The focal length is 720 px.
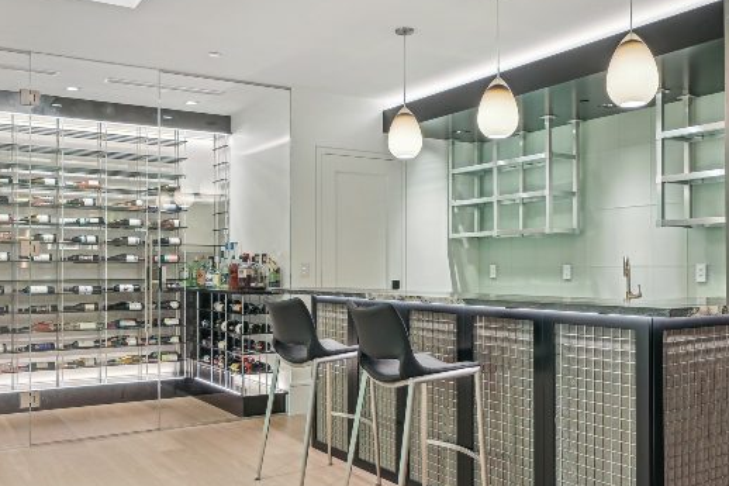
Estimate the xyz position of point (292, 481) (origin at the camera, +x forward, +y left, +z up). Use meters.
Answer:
(4.02, 0.41, -1.34)

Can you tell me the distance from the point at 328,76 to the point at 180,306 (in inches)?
85.7

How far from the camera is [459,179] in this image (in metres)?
6.73

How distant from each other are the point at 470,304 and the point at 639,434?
0.88 metres

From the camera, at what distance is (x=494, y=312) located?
3.30 m

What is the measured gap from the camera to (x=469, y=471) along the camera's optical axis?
3.41 m

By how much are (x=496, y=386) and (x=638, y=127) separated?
2778 millimetres

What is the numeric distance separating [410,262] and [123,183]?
104 inches

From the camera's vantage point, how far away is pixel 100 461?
4.52 meters

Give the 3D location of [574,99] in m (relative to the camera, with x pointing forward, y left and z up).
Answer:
(5.19, -1.52, 1.03)

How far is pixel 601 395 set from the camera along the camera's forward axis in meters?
2.77

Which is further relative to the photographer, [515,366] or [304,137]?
[304,137]

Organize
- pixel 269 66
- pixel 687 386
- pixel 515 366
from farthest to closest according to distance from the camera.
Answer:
pixel 269 66, pixel 515 366, pixel 687 386

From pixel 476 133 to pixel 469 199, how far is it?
1.95 ft

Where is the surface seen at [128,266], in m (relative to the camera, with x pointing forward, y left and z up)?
(5.52, 1.80, -0.19)

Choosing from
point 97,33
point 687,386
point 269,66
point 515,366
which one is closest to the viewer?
point 687,386

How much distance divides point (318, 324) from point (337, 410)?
0.64 m

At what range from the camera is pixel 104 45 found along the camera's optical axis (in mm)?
4969

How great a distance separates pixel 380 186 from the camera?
6645 mm

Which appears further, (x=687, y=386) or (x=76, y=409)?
(x=76, y=409)

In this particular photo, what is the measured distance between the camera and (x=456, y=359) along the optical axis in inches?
139

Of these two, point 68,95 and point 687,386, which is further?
point 68,95

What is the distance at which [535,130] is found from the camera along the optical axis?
6077 mm
